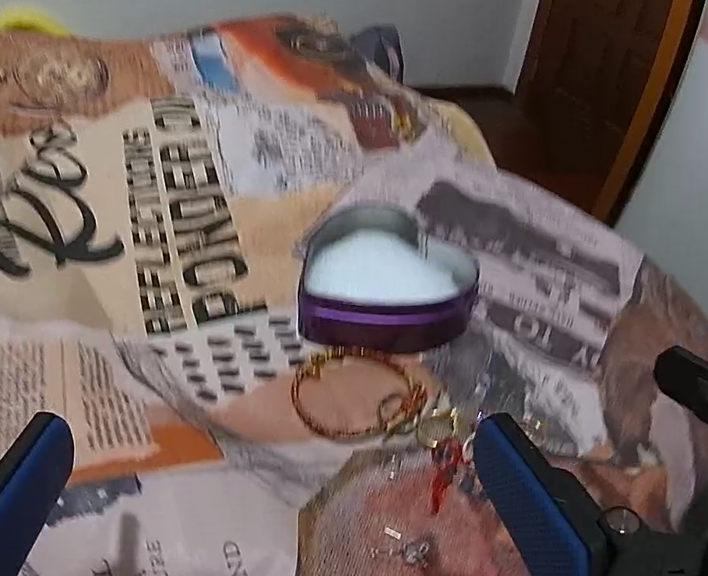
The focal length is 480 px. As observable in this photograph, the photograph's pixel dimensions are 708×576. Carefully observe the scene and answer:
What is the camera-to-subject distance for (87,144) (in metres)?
0.337

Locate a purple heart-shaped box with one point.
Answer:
[385, 287]

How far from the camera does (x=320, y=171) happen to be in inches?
15.65

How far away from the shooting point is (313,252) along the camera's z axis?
0.886 ft

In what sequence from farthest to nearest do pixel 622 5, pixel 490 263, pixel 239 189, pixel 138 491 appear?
1. pixel 622 5
2. pixel 239 189
3. pixel 490 263
4. pixel 138 491

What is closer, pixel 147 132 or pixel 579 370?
pixel 579 370

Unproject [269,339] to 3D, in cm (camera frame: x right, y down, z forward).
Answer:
(-4.5, 2.8, 25.4)

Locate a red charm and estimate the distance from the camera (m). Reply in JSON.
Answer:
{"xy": [442, 468], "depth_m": 0.206}

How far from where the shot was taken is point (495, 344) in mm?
264

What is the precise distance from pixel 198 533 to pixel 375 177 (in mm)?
303

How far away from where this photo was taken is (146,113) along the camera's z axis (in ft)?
1.241

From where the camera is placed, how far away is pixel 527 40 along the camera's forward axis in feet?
6.385

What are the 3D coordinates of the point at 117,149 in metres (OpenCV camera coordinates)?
(-0.188, -0.114, 0.342)

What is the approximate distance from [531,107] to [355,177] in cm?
204.9

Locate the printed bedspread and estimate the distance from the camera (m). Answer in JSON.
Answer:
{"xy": [132, 567], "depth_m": 0.131}

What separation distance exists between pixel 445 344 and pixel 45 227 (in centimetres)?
26.5

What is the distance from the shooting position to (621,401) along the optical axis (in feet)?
0.782

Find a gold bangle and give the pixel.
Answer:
[354,394]

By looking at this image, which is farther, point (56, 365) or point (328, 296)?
point (328, 296)

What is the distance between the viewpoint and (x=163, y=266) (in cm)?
28.3

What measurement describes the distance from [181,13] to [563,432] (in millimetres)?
1474
